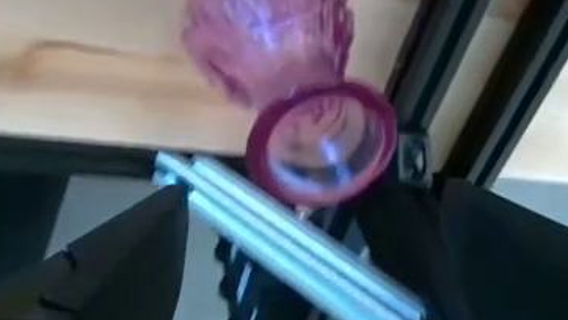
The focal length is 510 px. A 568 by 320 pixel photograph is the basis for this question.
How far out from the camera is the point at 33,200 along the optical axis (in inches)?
9.89

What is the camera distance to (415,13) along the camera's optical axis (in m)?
0.230

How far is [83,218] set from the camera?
10.48 inches

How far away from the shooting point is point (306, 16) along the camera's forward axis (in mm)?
145

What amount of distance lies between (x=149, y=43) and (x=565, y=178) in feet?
0.861

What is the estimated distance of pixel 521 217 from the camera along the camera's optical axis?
87 millimetres

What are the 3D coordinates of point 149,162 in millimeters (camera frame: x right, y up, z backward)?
(-66, -1, -251)

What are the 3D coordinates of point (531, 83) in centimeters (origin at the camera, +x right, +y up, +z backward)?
(11.8, 3.6, -24.3)

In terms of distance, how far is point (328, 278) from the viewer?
226 millimetres

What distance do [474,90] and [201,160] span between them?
139 mm

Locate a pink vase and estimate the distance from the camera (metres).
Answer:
(267, 22), 0.141 metres

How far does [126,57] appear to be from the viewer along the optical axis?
216 millimetres

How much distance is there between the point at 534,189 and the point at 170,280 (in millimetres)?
288

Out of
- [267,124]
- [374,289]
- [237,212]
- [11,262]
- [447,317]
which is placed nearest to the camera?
[267,124]

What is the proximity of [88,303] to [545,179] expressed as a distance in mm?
314

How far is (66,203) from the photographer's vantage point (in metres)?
0.258

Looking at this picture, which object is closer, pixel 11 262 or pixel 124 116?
pixel 124 116

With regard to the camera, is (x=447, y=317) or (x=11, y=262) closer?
(x=447, y=317)
